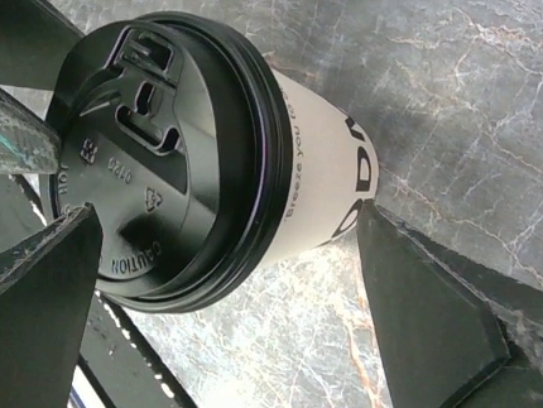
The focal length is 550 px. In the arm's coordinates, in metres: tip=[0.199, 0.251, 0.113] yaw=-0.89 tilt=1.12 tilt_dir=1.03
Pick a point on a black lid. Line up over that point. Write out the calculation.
Black lid: at (167, 116)
Going straight down, the gripper lands at: (227, 217)
Offset right in the image ≈ -0.008 m
Offset up in the image ≈ 0.026 m
Image right, in the arm's axes = (cos(yaw), sin(yaw)) = (cos(-0.89), sin(-0.89)) = (0.629, -0.777)
Image up, in the arm's axes = (-sin(yaw), cos(yaw)) = (0.777, 0.629)
Move = offset right × image right + offset up × image up = -0.008 × (0.629, -0.777) + 0.026 × (0.777, 0.629) = (0.015, 0.023) m
New position = tip + move = (0.199, 0.251) + (0.015, 0.023) = (0.214, 0.274) m
Distance to move = √(0.015² + 0.023²) = 0.027 m
Already lined up (within 0.02 m)? 0.027 ≥ 0.02, so no
